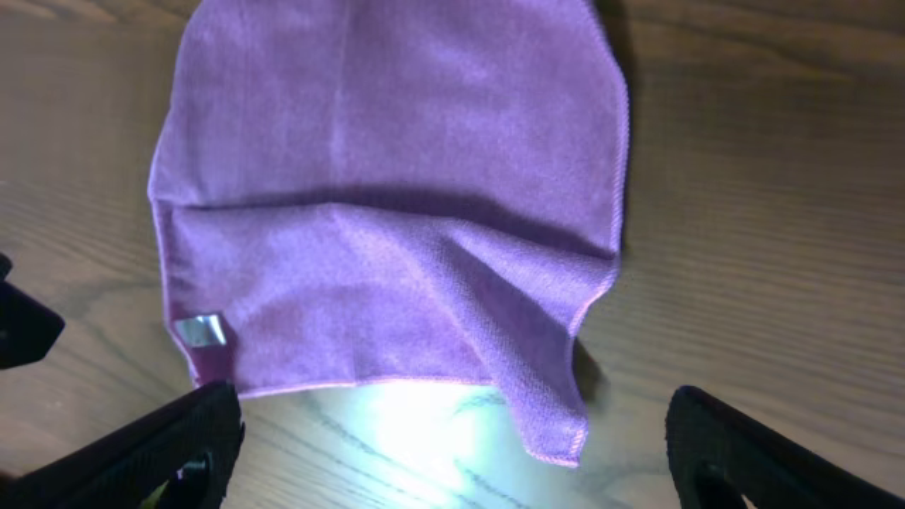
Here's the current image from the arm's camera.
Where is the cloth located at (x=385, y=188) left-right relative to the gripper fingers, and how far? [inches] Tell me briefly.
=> Something like 1.5 in to the left.
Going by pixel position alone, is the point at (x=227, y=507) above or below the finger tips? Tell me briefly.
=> The point at (x=227, y=507) appears below the finger tips in the picture.
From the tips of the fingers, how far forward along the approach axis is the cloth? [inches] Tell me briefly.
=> 7.7 in.
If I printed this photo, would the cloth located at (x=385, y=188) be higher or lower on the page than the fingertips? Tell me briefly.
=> The cloth located at (x=385, y=188) is higher in the photo.
